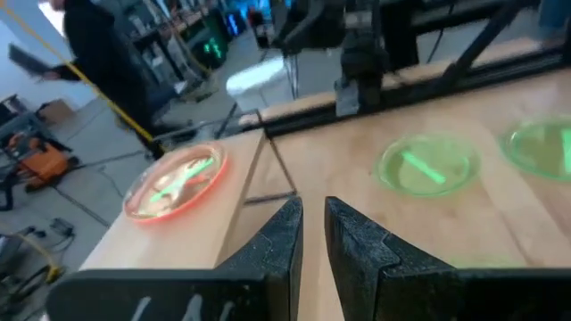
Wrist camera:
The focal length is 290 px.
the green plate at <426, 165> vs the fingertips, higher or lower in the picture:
higher
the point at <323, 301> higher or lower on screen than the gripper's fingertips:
lower
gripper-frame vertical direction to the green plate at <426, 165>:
down
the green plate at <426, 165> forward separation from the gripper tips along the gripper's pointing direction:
33.6 centimetres
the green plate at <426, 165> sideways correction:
right: 21.1 centimetres
